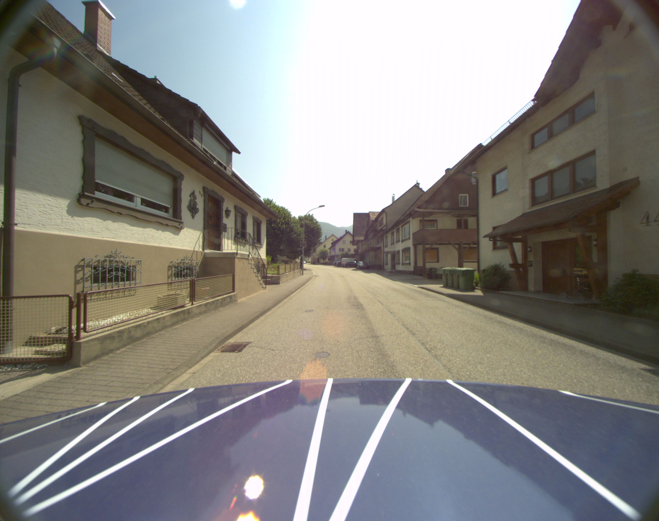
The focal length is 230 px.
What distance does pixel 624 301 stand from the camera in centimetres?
565

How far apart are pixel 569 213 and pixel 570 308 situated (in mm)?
3002

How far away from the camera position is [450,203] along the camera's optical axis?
71.9 feet

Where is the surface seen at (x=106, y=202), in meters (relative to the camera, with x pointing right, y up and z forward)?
(-4.90, 1.32, 5.06)

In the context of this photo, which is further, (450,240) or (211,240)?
(450,240)

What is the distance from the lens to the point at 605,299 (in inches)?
240

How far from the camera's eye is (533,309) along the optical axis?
7.68 meters

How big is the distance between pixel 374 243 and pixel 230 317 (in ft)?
141

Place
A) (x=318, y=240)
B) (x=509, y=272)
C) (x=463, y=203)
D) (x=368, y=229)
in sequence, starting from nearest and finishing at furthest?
(x=509, y=272)
(x=463, y=203)
(x=318, y=240)
(x=368, y=229)

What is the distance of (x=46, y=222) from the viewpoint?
12.6ft

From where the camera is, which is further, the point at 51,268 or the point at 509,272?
the point at 509,272

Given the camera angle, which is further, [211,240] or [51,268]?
[211,240]

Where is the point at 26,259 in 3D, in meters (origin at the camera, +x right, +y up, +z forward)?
(-4.70, 0.05, 3.57)

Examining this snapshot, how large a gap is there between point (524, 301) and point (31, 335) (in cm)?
1234

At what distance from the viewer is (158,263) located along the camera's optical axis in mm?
6146

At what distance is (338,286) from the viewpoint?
15539 millimetres

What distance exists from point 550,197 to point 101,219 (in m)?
13.5

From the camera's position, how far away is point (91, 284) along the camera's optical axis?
4.59 meters

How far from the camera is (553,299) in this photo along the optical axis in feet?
28.6

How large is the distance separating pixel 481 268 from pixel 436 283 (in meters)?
4.88

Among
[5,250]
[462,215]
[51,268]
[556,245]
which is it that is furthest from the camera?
[462,215]

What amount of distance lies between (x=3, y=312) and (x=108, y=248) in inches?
81.8

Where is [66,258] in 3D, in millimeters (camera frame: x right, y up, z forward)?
(-4676, 87, 4102)
